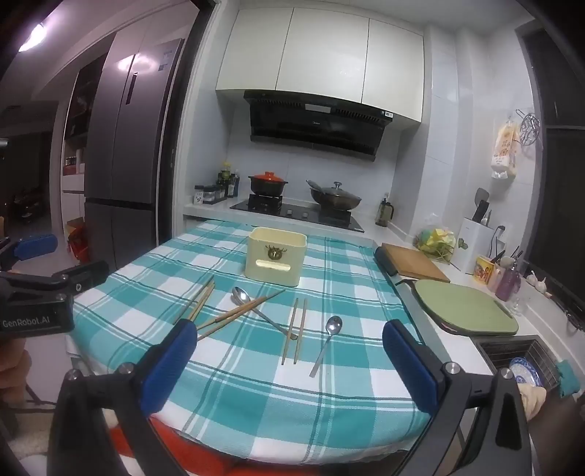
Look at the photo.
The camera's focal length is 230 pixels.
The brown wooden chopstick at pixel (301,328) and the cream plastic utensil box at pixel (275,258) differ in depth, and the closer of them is the brown wooden chopstick.
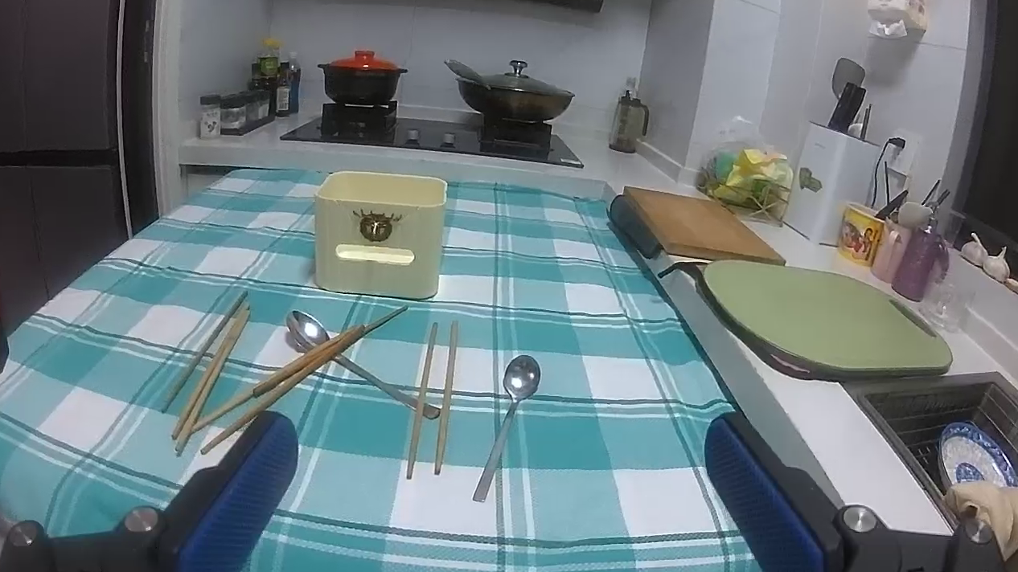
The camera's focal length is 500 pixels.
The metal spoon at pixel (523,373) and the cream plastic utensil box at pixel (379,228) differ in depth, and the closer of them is the metal spoon.
